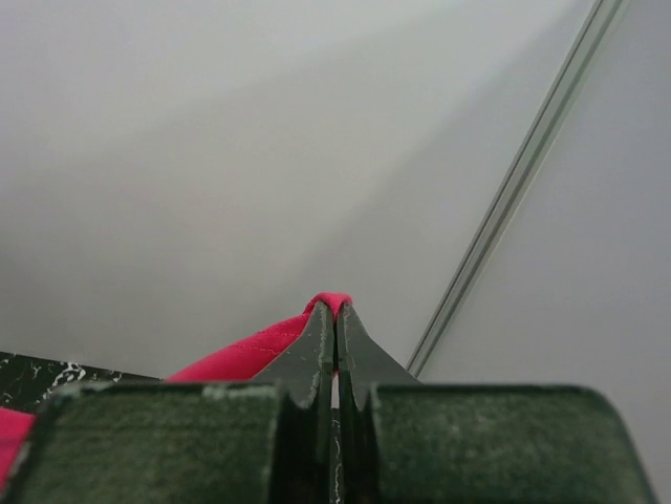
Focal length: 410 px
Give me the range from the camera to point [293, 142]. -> Approximately 613 millimeters
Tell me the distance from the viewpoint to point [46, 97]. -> Approximately 560 millimeters
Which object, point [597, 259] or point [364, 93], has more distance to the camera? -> Point [364, 93]
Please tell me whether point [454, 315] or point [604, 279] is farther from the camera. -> Point [454, 315]
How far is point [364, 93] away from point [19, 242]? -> Approximately 604 millimeters
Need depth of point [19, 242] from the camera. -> Approximately 667 millimeters
